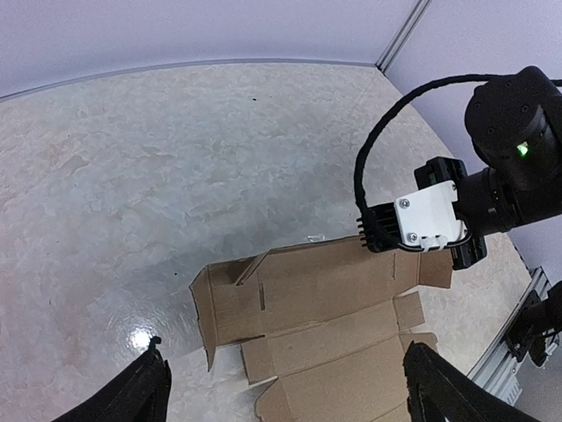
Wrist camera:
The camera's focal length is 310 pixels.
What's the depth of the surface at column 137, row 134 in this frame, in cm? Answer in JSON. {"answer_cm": 41.3}
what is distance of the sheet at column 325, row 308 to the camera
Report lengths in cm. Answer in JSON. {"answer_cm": 34.8}
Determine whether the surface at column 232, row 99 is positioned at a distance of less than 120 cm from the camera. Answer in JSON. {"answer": true}
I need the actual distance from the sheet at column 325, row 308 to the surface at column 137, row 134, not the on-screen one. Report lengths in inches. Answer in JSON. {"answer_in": 13.8}
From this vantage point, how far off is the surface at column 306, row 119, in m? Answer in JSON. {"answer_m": 0.554}
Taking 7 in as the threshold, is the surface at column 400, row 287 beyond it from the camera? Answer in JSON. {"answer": true}
